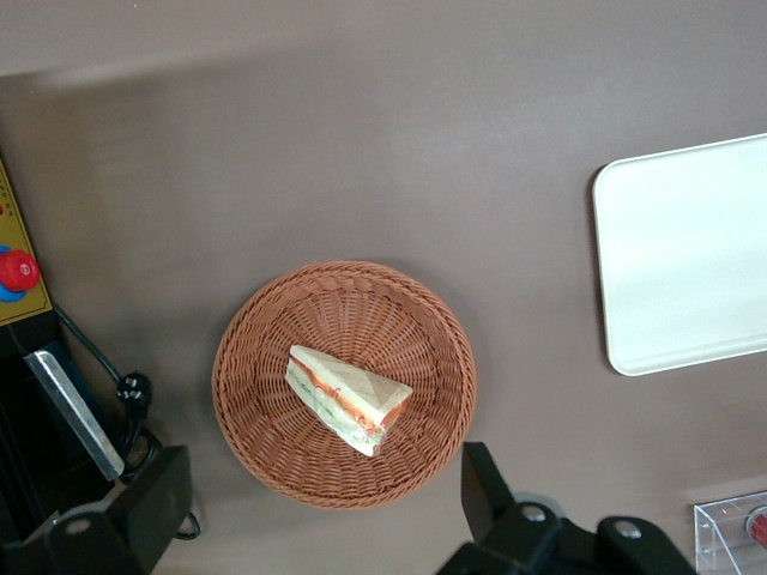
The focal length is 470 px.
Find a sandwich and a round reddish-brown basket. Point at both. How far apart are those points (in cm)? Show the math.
Sandwich: pixel (348, 395), depth ≈ 46.4 cm
Round reddish-brown basket: pixel (276, 359), depth ≈ 54.8 cm
Gap in the image plane ≈ 9.5 cm
Depth gap = 54.8 − 46.4 = 8.4 cm
Straight-line distance = √(gap in the image plane² + depth gap²) = √(9.5² + 8.4²) = 12.7 cm
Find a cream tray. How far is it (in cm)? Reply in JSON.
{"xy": [684, 265], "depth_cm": 56.2}
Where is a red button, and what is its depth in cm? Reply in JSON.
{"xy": [19, 268], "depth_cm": 45.6}
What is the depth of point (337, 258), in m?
0.55
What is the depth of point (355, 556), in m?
0.62
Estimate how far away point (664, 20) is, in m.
0.51
